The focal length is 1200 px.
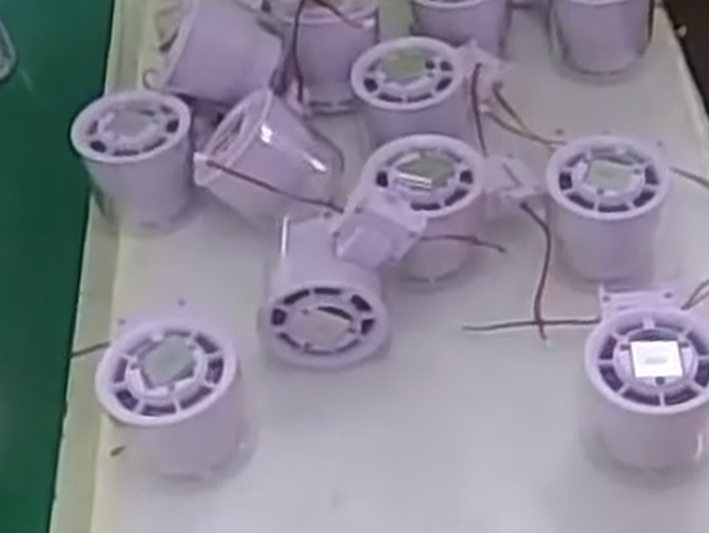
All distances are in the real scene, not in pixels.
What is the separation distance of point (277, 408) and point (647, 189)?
20.0cm

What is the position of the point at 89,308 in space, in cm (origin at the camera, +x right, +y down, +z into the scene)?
(-13.8, 2.2, 64.6)

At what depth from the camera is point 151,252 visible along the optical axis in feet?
2.077

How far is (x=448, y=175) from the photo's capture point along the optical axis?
573 millimetres

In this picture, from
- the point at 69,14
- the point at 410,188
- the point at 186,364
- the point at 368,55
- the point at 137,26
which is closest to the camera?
the point at 186,364

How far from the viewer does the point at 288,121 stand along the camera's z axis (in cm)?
61.7

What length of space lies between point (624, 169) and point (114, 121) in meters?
0.261

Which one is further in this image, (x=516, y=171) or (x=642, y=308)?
(x=516, y=171)

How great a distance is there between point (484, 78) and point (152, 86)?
17.7cm

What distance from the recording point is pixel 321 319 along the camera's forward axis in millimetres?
547

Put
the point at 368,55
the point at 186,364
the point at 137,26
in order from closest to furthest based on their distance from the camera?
the point at 186,364 < the point at 368,55 < the point at 137,26

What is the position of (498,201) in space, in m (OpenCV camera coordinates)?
(0.071, -0.032, 0.591)

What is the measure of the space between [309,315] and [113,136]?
0.515ft

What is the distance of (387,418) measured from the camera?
1.815ft

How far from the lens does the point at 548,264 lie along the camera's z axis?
1.886 ft

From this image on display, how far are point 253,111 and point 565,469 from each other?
23.8 cm

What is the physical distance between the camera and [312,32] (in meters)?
0.659

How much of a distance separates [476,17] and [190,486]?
301 mm

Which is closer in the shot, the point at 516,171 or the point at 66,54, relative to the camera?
the point at 516,171

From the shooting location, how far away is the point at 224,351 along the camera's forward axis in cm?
52.9

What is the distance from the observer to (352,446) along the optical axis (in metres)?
0.546

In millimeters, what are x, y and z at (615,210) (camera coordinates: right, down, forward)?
(121, -26, 550)

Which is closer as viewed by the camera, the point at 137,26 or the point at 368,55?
the point at 368,55
